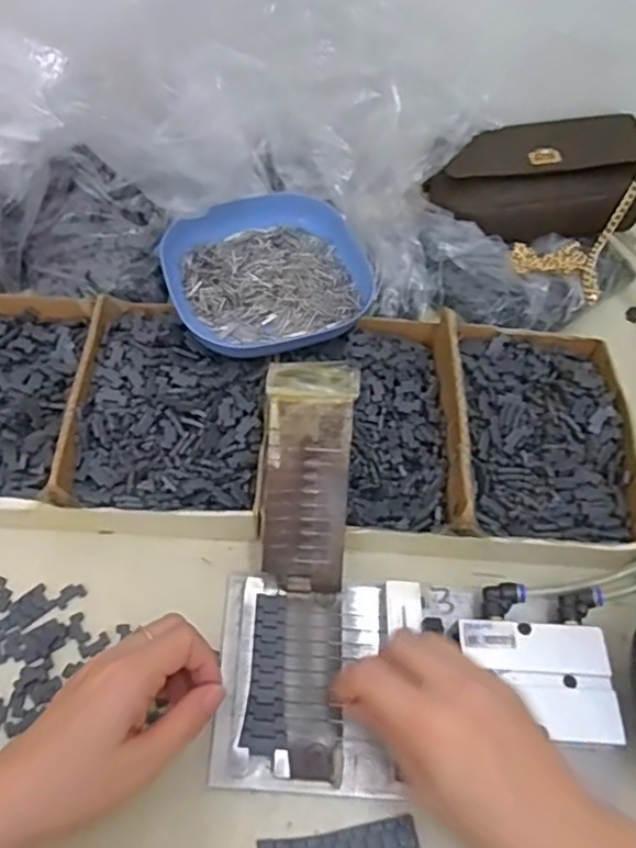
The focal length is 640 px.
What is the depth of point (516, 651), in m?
0.352
